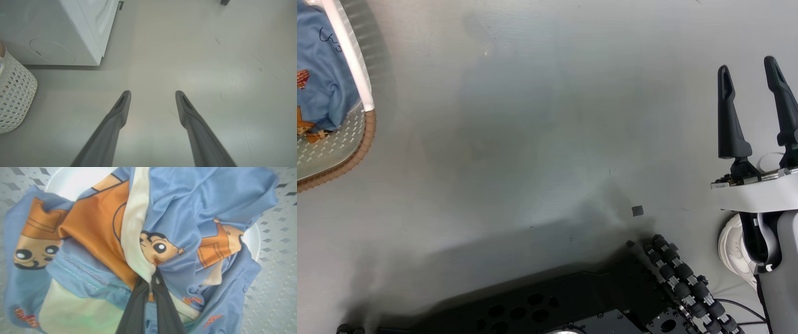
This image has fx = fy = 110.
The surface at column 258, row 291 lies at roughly 108 mm from the camera.
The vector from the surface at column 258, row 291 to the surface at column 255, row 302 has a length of 11 mm.
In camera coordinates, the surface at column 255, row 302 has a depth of 110 mm.
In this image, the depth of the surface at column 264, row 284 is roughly 104 mm.
